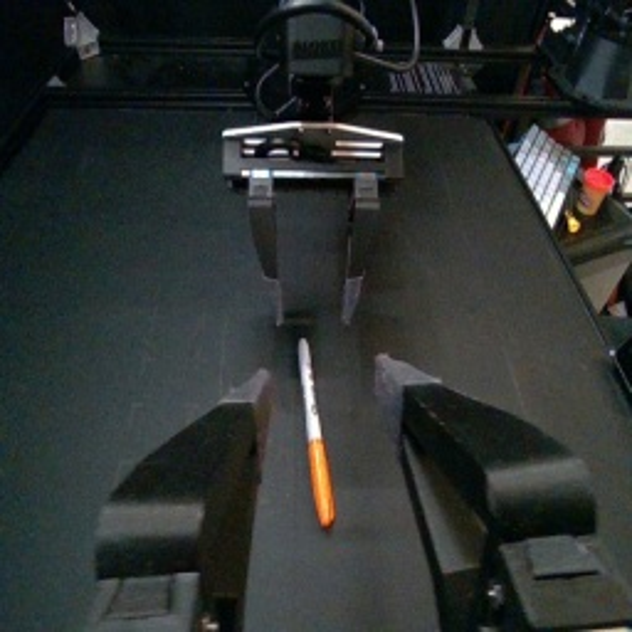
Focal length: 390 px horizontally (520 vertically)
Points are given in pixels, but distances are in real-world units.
Operator: What distance separates the spot at pixel (327, 487) from the spot at pixel (356, 149)?
Robot: 19.5 centimetres
Operator: what depth is the spot at pixel (586, 225) at
Robot: 77.9 centimetres
Operator: Quick one: depth of the spot at pixel (613, 233)?
Robot: 77.0 centimetres
Operator: I need the depth offset of the spot at pixel (317, 257) relative to the spot at pixel (356, 149), please.
Robot: 16.3 centimetres
Operator: I want to know how far the spot at pixel (20, 213) is from the spot at pixel (586, 225).
Robot: 96.7 centimetres
Operator: Calculate the distance from the spot at pixel (613, 233) to the spot at pixel (317, 257).
Robot: 68.4 centimetres
Operator: Camera distance of the spot at pixel (58, 428)?
Robot: 32.8 centimetres
